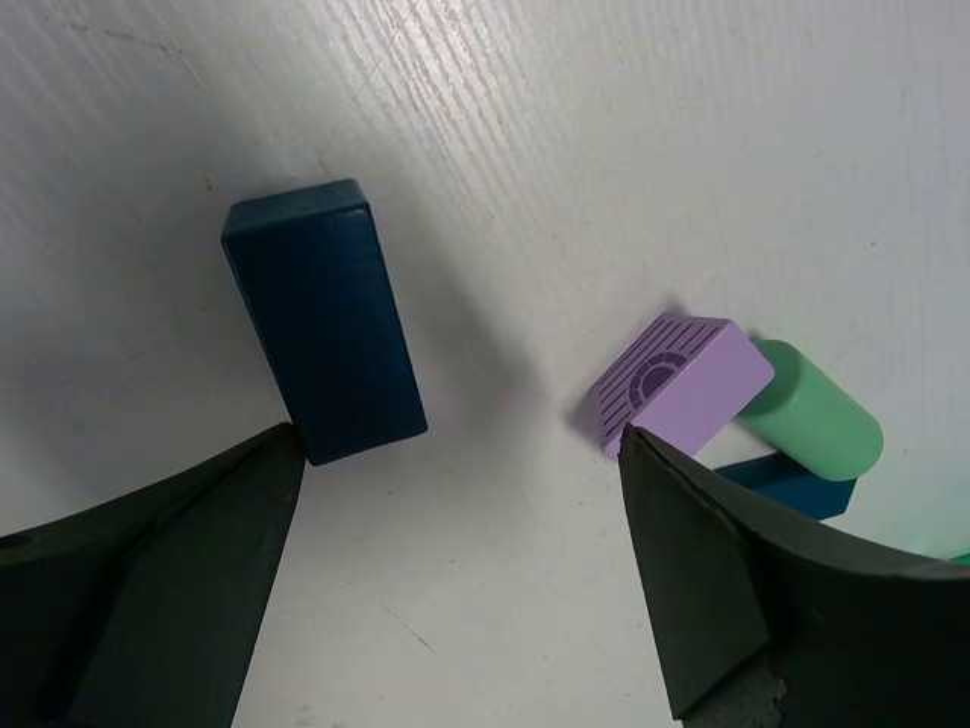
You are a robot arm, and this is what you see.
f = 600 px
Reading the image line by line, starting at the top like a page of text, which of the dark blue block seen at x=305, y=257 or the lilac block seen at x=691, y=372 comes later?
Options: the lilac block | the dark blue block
the lilac block
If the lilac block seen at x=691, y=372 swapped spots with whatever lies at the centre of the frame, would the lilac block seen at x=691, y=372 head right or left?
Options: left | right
left
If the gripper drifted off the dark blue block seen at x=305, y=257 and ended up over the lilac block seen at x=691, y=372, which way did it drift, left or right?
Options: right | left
right
